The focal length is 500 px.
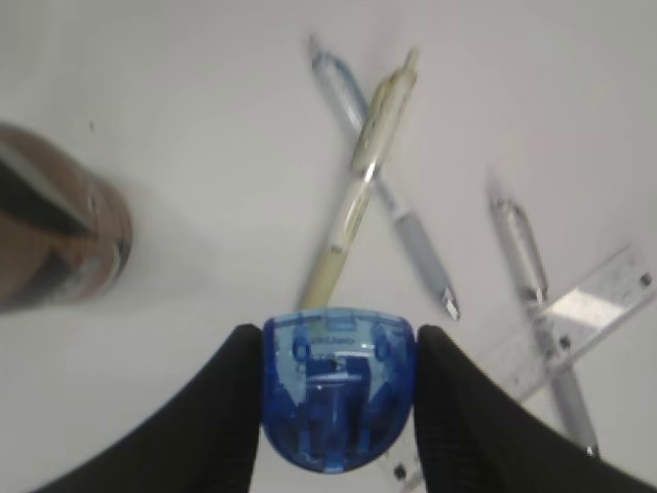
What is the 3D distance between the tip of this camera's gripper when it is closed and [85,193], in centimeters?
10.5

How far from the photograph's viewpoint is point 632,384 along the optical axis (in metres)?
0.264

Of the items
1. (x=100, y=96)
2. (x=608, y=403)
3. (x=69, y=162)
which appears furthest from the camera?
(x=608, y=403)

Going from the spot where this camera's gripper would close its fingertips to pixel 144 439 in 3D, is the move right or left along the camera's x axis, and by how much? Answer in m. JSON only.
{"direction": "left", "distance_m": 0.029}

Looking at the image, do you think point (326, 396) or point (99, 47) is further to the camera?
point (99, 47)

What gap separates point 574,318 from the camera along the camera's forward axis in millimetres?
260

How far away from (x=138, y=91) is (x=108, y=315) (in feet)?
0.343

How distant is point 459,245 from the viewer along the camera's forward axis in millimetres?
257

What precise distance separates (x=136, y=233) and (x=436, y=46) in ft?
0.577

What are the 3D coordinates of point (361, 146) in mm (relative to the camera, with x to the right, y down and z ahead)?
(15, -39, 236)

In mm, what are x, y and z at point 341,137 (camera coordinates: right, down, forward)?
(6, -46, 252)

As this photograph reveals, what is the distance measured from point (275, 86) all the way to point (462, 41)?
0.330 feet

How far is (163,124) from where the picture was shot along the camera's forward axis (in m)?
0.240

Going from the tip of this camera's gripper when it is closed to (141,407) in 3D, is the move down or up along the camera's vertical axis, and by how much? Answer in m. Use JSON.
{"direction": "down", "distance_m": 0.048}

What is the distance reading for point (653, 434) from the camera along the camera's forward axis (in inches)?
10.36

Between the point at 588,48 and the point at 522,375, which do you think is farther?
the point at 588,48

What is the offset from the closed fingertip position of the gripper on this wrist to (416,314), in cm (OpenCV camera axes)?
(4.1, 1.1, 13.0)

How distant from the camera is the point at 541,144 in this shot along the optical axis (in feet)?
0.876

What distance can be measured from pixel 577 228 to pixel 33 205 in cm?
24.6

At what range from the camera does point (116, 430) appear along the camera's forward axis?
8.88 inches

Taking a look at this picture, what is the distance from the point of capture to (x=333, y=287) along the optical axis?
23.6cm

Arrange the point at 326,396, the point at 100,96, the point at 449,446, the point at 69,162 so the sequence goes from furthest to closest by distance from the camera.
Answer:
the point at 100,96, the point at 69,162, the point at 326,396, the point at 449,446

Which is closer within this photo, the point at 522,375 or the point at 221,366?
the point at 221,366

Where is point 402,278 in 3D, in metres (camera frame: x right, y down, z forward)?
(0.037, 0.025, 0.251)

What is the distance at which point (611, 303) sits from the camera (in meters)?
0.266

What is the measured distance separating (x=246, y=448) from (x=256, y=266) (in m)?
0.144

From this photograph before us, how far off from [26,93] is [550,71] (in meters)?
0.259
